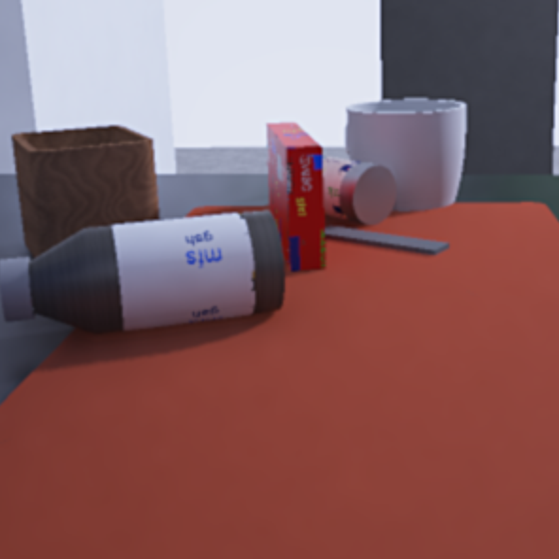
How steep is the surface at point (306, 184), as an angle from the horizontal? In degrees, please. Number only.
90
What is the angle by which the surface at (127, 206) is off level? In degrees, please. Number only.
90
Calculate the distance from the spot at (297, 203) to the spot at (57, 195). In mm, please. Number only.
144
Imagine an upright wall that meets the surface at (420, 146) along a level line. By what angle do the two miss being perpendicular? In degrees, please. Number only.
88
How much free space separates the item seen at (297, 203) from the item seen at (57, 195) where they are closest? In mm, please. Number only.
76
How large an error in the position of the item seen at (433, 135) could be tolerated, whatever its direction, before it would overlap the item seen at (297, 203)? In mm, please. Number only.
64
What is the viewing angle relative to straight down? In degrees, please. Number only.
72
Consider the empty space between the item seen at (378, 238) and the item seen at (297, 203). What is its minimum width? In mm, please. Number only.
5
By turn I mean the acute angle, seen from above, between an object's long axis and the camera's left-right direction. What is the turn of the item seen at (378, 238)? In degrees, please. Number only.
38
